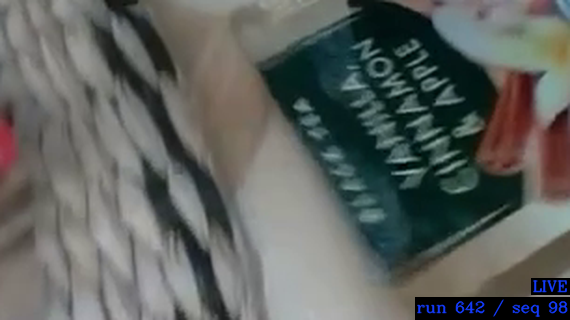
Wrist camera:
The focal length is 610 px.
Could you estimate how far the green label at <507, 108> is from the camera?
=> 9.2 cm
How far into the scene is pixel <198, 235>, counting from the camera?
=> 9.5 cm
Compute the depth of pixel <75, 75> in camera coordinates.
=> 10.4 cm
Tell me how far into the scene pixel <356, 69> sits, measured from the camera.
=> 9.8 cm
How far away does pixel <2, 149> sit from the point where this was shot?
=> 9.4 cm
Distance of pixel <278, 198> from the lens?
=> 9.6 cm
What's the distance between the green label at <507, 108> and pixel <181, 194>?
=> 5.3 cm
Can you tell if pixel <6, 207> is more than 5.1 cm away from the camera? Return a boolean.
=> true
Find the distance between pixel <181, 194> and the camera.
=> 9.7 cm
